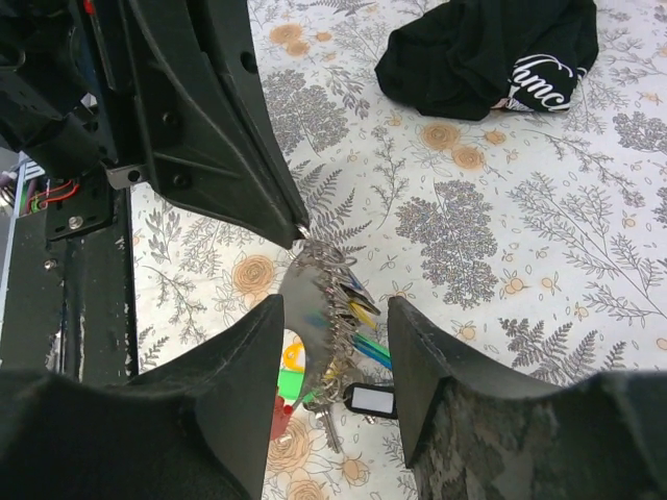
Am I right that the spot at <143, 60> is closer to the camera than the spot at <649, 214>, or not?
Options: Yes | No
Yes
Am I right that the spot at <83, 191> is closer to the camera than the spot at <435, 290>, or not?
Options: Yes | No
No
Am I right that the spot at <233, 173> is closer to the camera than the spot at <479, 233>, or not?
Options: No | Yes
Yes
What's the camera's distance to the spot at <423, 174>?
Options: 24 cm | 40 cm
40 cm
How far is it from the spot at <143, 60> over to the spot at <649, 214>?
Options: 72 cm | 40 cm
40 cm
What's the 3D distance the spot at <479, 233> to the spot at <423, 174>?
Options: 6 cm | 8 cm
8 cm
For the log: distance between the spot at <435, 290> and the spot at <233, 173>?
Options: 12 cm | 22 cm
22 cm
